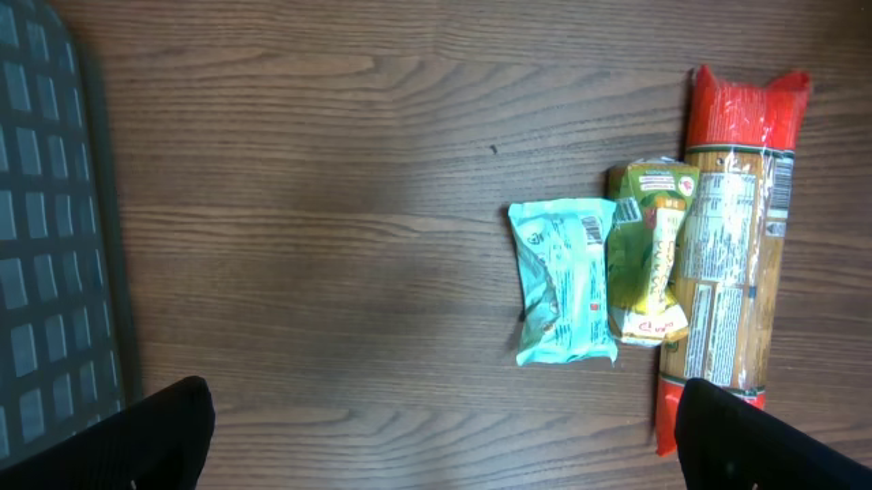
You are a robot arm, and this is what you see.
The approach-axis offset between the TCP and the black striped barcode at 780,204 is 237mm.
To be in line with the black striped barcode at 780,204, the fingertips should slide 255mm right.
